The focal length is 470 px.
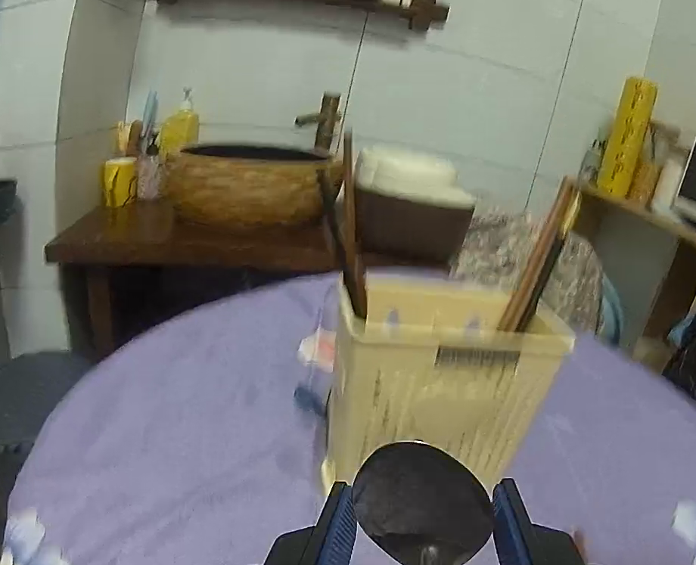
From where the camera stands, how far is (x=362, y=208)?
2.755ft

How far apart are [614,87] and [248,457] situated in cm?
147.0

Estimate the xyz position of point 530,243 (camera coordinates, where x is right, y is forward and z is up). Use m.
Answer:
(0.357, 0.873, 0.087)

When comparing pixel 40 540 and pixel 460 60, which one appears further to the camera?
pixel 460 60

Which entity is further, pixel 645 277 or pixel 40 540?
pixel 645 277

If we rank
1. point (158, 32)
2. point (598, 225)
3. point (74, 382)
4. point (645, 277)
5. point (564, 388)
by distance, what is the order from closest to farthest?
1. point (564, 388)
2. point (74, 382)
3. point (158, 32)
4. point (645, 277)
5. point (598, 225)

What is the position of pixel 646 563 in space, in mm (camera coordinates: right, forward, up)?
(233, 261, -216)

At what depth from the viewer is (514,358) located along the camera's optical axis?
0.26 meters

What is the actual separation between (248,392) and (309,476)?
0.378 feet

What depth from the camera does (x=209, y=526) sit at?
272mm

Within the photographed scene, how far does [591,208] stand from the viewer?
1.34 metres

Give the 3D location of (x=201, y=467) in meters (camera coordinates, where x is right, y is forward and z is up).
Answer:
(-0.115, 0.320, -0.133)

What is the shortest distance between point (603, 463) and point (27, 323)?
3.547 ft

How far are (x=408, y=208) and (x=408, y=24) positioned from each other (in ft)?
2.13

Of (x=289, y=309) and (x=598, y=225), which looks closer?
(x=289, y=309)

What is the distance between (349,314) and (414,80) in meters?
1.10

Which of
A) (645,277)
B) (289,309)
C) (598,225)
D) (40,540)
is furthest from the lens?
(598,225)

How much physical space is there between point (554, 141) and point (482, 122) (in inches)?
9.65

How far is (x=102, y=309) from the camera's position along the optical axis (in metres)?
0.83

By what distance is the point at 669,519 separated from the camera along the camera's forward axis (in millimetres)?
304

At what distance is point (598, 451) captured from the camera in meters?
0.39

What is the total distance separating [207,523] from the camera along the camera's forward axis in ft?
0.90

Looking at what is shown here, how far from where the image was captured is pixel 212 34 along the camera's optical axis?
1055mm
